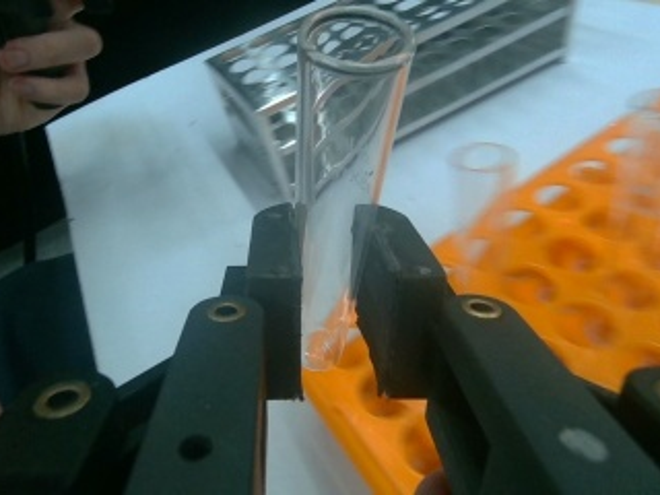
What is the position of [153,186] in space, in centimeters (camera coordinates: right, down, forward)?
(-14.2, -4.9, 35.1)

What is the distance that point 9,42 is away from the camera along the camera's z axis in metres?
0.245

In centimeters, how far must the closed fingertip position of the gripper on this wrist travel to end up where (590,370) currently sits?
9.4

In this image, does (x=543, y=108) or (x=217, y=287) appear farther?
(x=543, y=108)

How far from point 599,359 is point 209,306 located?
132 mm

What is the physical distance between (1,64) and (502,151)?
0.314 meters

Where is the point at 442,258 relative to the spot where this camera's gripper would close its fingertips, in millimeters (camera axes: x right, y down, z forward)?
(46, -2, 74)

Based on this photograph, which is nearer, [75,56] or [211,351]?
[211,351]

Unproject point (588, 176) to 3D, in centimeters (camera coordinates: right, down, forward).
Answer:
(11.4, -3.2, 20.7)

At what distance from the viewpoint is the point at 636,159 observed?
0.205m

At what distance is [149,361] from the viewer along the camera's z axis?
238mm

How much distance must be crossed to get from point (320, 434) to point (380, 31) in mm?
171

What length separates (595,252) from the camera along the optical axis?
17.7cm

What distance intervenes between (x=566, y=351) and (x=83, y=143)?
0.442m

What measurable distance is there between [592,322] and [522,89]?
0.237 meters

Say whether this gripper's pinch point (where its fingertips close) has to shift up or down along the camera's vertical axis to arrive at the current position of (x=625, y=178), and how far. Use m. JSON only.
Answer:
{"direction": "up", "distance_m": 0.036}

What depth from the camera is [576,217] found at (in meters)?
0.188

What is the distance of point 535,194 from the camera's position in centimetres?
20.2

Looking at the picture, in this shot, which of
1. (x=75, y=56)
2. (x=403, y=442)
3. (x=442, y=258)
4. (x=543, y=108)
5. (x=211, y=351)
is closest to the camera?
(x=211, y=351)

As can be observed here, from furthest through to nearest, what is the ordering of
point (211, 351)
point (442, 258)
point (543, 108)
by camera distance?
1. point (543, 108)
2. point (442, 258)
3. point (211, 351)

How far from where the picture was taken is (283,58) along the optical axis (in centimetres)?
28.9

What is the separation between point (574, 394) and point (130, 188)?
362 millimetres

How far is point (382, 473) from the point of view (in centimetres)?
13.6

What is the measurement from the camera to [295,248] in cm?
8.6

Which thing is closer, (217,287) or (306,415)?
(306,415)

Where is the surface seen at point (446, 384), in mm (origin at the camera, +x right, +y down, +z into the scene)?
(19, 23, 76)

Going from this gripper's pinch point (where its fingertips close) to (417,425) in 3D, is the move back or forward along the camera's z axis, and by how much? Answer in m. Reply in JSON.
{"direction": "forward", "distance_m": 0.032}
